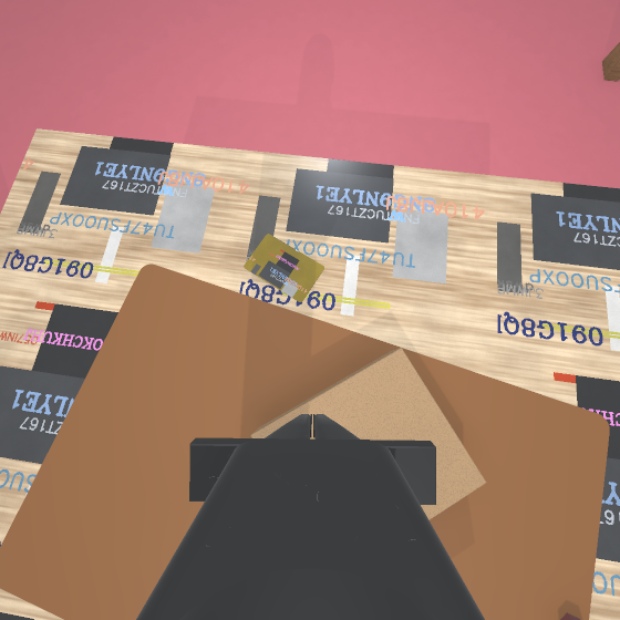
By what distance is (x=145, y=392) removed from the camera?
0.312m

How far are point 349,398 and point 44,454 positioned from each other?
0.333m

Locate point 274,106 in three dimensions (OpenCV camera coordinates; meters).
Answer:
(-0.170, -0.959, 1.319)

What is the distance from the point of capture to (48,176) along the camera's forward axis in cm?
37.9

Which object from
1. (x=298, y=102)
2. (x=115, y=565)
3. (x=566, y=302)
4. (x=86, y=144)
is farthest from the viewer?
(x=298, y=102)

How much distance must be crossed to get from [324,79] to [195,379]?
159.2 centimetres

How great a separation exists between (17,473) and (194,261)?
292mm

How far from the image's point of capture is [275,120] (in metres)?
1.302

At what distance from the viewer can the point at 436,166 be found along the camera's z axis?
122.7 centimetres

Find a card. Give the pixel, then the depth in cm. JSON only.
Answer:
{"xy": [283, 267], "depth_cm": 34.1}

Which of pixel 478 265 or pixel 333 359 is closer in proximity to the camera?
pixel 333 359

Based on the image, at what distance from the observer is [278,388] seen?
31.0 centimetres

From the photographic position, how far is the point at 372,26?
1417 mm

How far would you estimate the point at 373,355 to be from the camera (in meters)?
0.315

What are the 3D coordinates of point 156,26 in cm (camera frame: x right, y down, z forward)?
(-79.7, -147.6, 145.1)

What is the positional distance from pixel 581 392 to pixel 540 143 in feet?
4.760

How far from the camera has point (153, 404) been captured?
12.16 inches

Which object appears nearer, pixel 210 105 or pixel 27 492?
pixel 27 492
